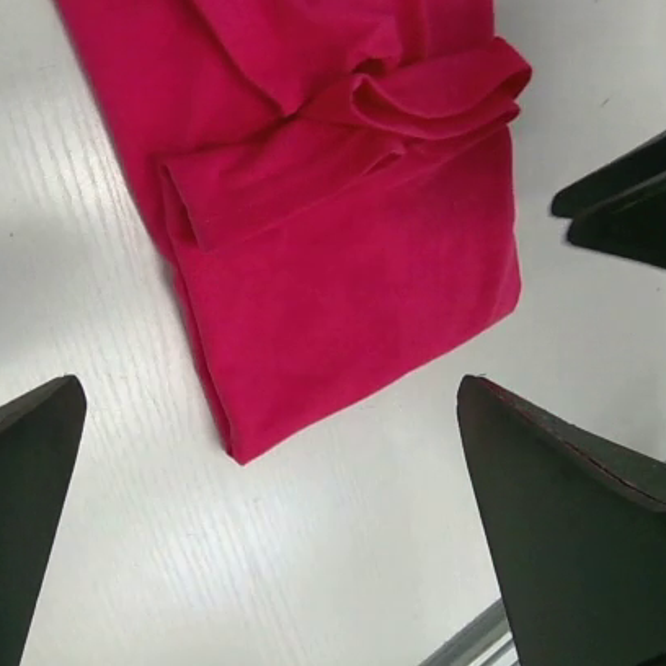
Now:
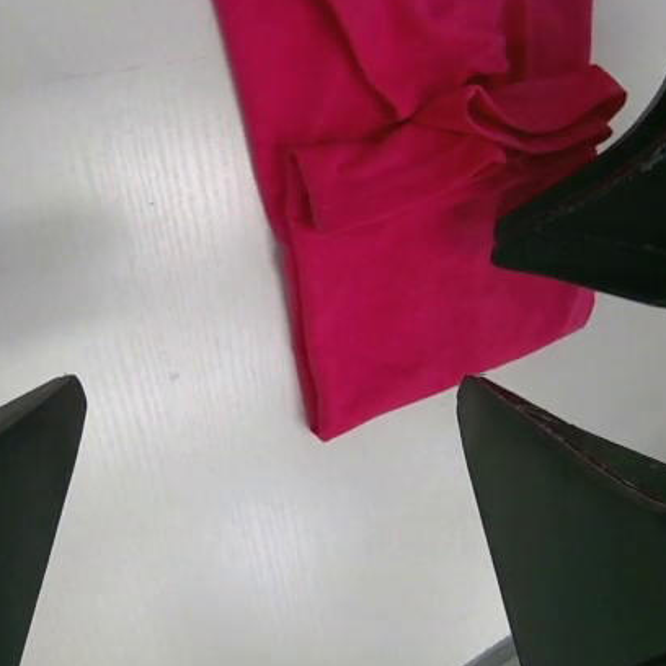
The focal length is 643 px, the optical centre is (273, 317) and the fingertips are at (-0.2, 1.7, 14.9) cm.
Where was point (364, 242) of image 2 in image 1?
[260, 252]
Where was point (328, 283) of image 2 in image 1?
[225, 300]
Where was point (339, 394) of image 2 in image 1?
[251, 415]
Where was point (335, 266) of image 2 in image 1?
[230, 282]
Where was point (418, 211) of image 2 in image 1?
[315, 213]
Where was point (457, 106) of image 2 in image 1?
[343, 99]
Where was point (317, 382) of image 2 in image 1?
[226, 405]
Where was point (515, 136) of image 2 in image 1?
[413, 124]
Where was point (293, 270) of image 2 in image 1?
[183, 290]
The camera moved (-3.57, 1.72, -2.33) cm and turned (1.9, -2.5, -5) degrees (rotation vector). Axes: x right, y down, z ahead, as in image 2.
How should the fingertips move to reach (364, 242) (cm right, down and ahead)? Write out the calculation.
Match in image 1: (260, 252)
Lens distortion: small
Corrected for the turn = (260, 252) rotated by (-1.9, 2.5, 5) degrees = (293, 274)
Shift in x = 293 - 364 = -71 px
Pixels from centre = 293 - 273 = 20 px
Depth = (focal length * move right - pixels from centre * move ahead) / shift = (643 * (-3.57) - 20 * (-2.33)) / (-71) = (-2295.51 - (-46.6)) / (-71) = -2248.91 / (-71) = 31.7 cm
Right of the camera = (x - centre x) * depth / focal length = (364 - 273) * 31.7 / 643 = 4.5 cm
Down from the camera = (y - centre y) * depth / focal length = (242 - 317) * 31.7 / 643 = -3.7 cm
From the fingertips = (right, down, depth) - fingertips = (4.5, -3.7, 31.7) - (-0.2, 1.7, 14.9) = (4.7, -5.4, 16.8) cm
If I closed now, would that point be between the fingertips? no
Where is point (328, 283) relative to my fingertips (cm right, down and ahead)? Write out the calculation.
Match in image 1: (225, 300)
Lens distortion: small
Corrected for the turn = (225, 300) rotated by (-1.9, 2.5, 5) degrees = (254, 318)
Shift in x = 254 - 328 = -74 px
Pixels from centre = 254 - 273 = -19 px
Depth = (focal length * move right - pixels from centre * move ahead) / shift = (643 * (-3.57) - (-19) * (-2.33)) / (-74) = (-2295.51 - 44.27) / (-74) = -2339.78 / (-74) = 31.6 cm
Right of the camera = (x - centre x) * depth / focal length = (328 - 273) * 31.6 / 643 = 2.7 cm
Down from the camera = (y - centre y) * depth / focal length = (283 - 317) * 31.6 / 643 = -1.7 cm
From the fingertips = (right, down, depth) - fingertips = (2.7, -1.7, 31.6) - (-0.2, 1.7, 14.9) = (2.9, -3.4, 16.7) cm
If I closed now, would that point be between the fingertips? no
